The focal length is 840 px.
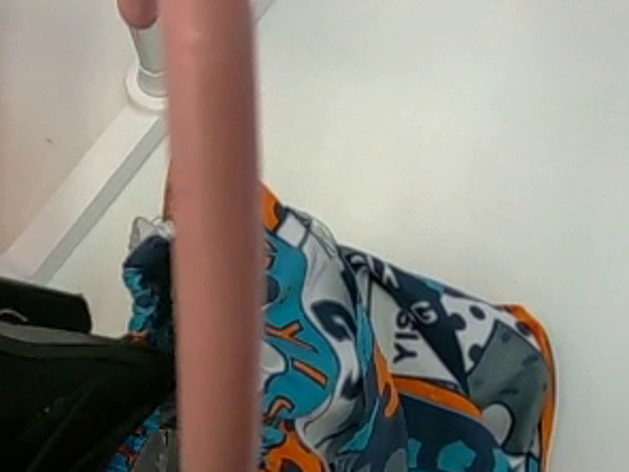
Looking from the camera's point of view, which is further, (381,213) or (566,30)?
(566,30)

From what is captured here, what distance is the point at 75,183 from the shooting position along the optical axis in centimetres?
56.1

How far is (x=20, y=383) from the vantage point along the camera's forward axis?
0.590ft

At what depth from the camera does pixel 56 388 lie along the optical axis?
189 mm

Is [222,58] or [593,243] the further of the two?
[593,243]

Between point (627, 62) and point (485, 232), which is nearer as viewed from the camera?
point (485, 232)

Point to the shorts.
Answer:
(428,402)

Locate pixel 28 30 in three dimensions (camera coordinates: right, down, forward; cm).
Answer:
(-22.6, -16.2, 65.8)

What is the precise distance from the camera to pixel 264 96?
602 millimetres

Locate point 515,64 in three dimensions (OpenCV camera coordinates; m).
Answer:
(0.131, -0.112, 0.596)

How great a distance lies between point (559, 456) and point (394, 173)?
0.205m

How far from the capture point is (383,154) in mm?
569

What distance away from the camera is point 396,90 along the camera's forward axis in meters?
0.594

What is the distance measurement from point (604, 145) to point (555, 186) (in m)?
0.042

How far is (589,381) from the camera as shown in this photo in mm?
483

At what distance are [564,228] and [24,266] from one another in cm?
34.1

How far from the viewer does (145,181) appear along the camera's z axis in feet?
1.889

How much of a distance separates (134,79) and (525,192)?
0.272 m

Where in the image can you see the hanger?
(211, 147)
